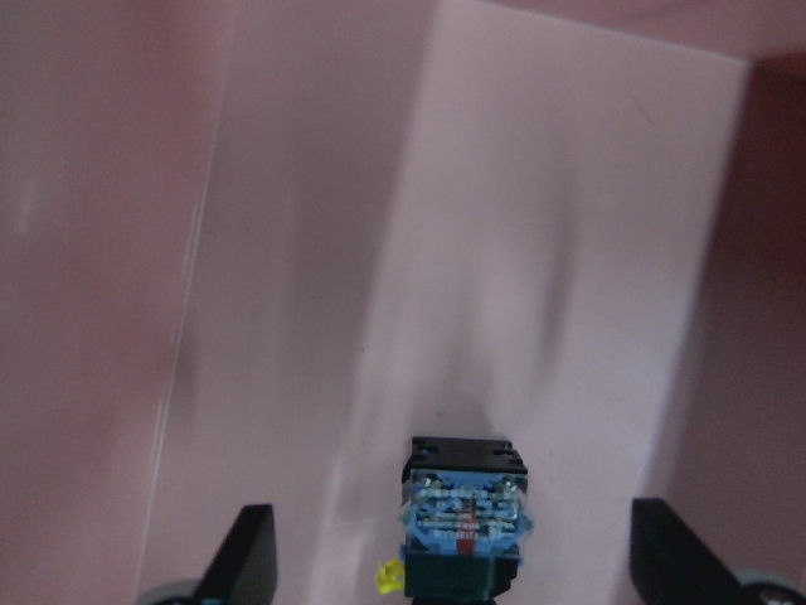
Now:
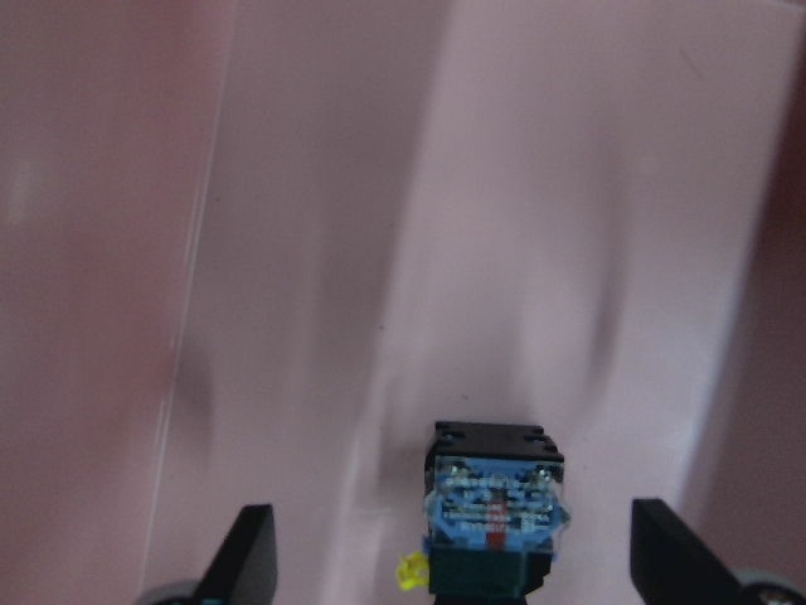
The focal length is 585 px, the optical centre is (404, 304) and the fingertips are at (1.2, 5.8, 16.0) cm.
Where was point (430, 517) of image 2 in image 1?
[405, 525]
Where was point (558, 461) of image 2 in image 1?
[523, 473]
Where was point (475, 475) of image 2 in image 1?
[447, 487]
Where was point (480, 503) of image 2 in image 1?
[451, 512]
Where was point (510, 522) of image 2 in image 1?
[479, 530]
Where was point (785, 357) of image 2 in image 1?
[733, 377]
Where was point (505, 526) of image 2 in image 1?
[474, 533]
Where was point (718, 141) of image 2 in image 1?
[669, 181]
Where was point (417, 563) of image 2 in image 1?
[395, 568]
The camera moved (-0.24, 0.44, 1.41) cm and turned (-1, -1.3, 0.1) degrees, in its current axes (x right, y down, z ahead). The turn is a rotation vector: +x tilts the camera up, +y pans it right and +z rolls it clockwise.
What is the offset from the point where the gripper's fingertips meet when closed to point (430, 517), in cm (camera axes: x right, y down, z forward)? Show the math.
Same point in image 1: (405, 525)
Lens distortion: small
Corrected for the turn = (405, 525) rotated by (1, 1.3, -0.1) degrees = (419, 513)
Shift in x = 419 - 430 = -11 px
Pixels from centre = 419 - 404 = 15 px
Depth = (focal length * move right - pixels from centre * move ahead) / shift = (585 * (-0.24) - 15 * 1.41) / (-11) = (-140.4 - 21.15) / (-11) = -161.55 / (-11) = 14.7 cm
Right of the camera = (x - centre x) * depth / focal length = (430 - 404) * 14.7 / 585 = 0.7 cm
Down from the camera = (y - centre y) * depth / focal length = (517 - 304) * 14.7 / 585 = 5.4 cm
Offset = (right, down, depth) - fingertips = (0.7, 5.4, 14.7) - (1.2, 5.8, 16.0) = (-0.5, -0.4, -1.3) cm
Between the fingers? yes
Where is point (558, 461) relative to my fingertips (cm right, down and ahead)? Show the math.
Same point in image 1: (523, 473)
Lens distortion: small
Corrected for the turn = (523, 473) rotated by (1, 1.3, -0.1) degrees = (537, 463)
Shift in x = 537 - 558 = -21 px
Pixels from centre = 537 - 404 = 133 px
Depth = (focal length * move right - pixels from centre * move ahead) / shift = (585 * (-0.24) - 133 * 1.41) / (-21) = (-140.4 - 187.53) / (-21) = -327.93 / (-21) = 15.6 cm
Right of the camera = (x - centre x) * depth / focal length = (558 - 404) * 15.6 / 585 = 4.1 cm
Down from the camera = (y - centre y) * depth / focal length = (461 - 304) * 15.6 / 585 = 4.2 cm
Offset = (right, down, depth) - fingertips = (4.1, 4.2, 15.6) - (1.2, 5.8, 16.0) = (2.9, -1.6, -0.4) cm
Between the fingers? maybe
